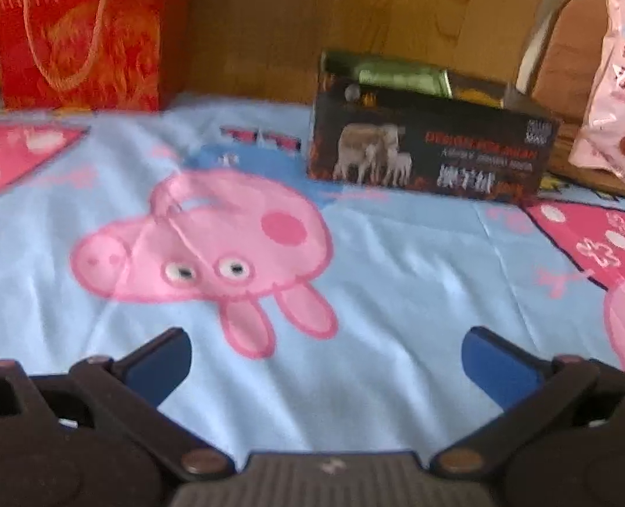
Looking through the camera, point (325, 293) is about 9.3 in away.
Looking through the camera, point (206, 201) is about 11.4 in away.
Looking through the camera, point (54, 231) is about 9.5 in away.
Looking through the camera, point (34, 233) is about 9.3 in away.
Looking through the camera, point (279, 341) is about 8.1 in away.
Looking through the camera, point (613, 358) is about 8.4 in away.
